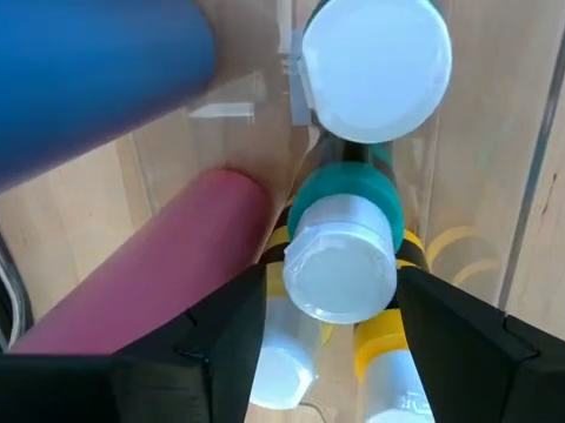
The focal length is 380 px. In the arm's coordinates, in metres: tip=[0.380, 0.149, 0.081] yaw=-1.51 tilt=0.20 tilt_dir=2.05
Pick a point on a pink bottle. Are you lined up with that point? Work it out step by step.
Pink bottle: at (152, 295)
Going straight down, the gripper lands at: (331, 281)
Error right in the picture ≈ -0.049 m
Error up in the picture ≈ -0.002 m
Picture right, in the arm's axes = (cos(yaw), sin(yaw)) = (cos(-1.51), sin(-1.51)) = (0.061, -0.998)
Picture up, in the arm's axes = (-sin(yaw), cos(yaw)) = (0.998, 0.061)
Move = error right · picture right + error up · picture up = -0.049 · (0.061, -0.998) + (-0.002) · (0.998, 0.061) = (-0.005, 0.049) m
Goal = tip + move = (0.380, 0.149) + (-0.005, 0.049) = (0.375, 0.198) m
Length of the move = √((-0.005)² + 0.049²) = 0.049 m
Lined up (within 0.02 m)? 0.049 ≥ 0.02, so no
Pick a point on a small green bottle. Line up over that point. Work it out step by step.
Small green bottle: at (341, 200)
Going straight down, the gripper lands at: (331, 281)
Error right in the picture ≈ 0.002 m
Error up in the picture ≈ 0.027 m
Picture right, in the arm's axes = (cos(yaw), sin(yaw)) = (cos(-1.51), sin(-1.51)) = (0.061, -0.998)
Picture up, in the arm's axes = (-sin(yaw), cos(yaw)) = (0.998, 0.061)
Move = error right · picture right + error up · picture up = 0.002 · (0.061, -0.998) + 0.027 · (0.998, 0.061) = (0.027, 0.000) m
Goal = tip + move = (0.380, 0.149) + (0.027, 0.000) = (0.407, 0.149) m
Length of the move = √(0.027² + 0.000²) = 0.027 m
Lined up before moving (within 0.02 m)? 0.027 ≥ 0.02, so no
